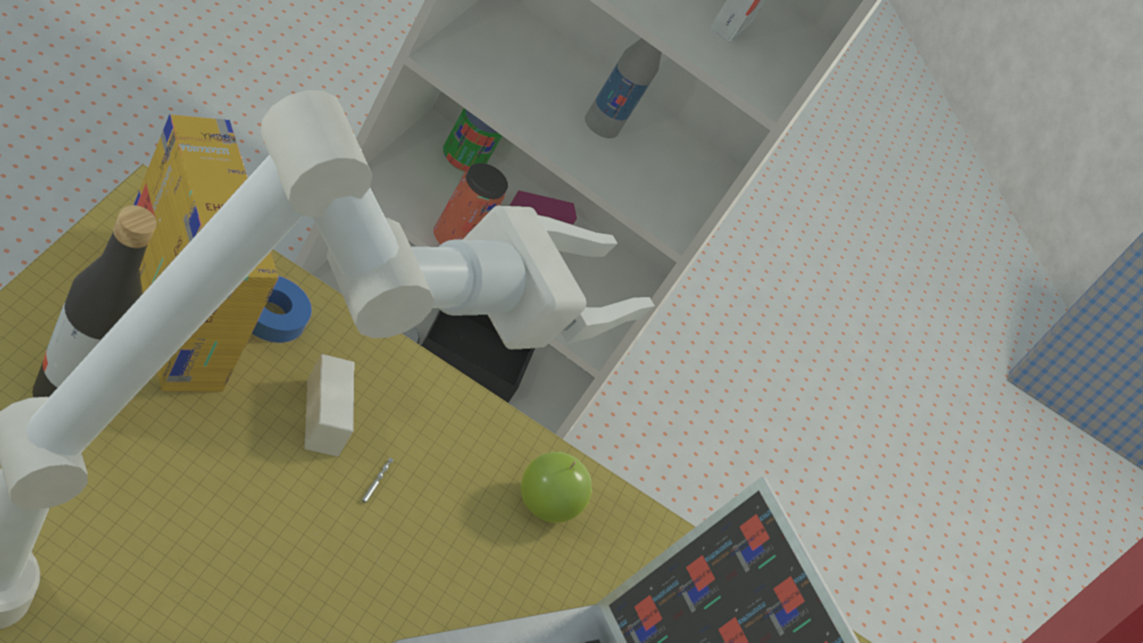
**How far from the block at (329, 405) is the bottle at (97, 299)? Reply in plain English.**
It's about 0.27 m.

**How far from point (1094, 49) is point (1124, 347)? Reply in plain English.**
It's about 0.82 m.

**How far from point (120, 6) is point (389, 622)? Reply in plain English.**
It's about 2.13 m.

